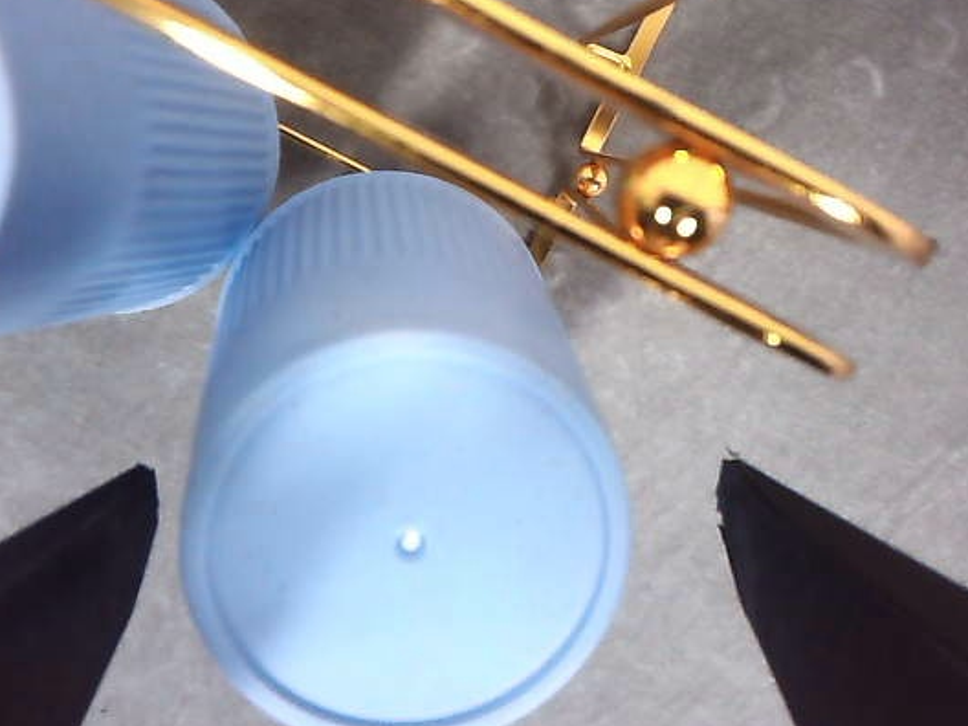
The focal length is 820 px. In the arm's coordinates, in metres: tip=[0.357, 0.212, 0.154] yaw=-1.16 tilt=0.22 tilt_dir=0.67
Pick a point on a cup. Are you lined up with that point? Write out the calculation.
Cup: at (407, 536)
Going straight down, the gripper lands at: (444, 491)
Offset right in the picture ≈ -0.004 m
Offset up in the picture ≈ 0.004 m
Picture right, in the arm's axes = (cos(yaw), sin(yaw)) = (cos(-1.16), sin(-1.16)) = (0.399, -0.917)
Picture up, in the arm's axes = (-sin(yaw), cos(yaw)) = (0.917, 0.399)
Move = offset right × picture right + offset up × picture up = -0.004 × (0.399, -0.917) + 0.004 × (0.917, 0.399) = (0.002, 0.005) m
Target = tip + move = (0.357, 0.212) + (0.002, 0.005) = (0.359, 0.217) m
Distance to move = √(0.002² + 0.005²) = 0.005 m
Lined up (within 0.02 m)? 0.005 < 0.02, so yes
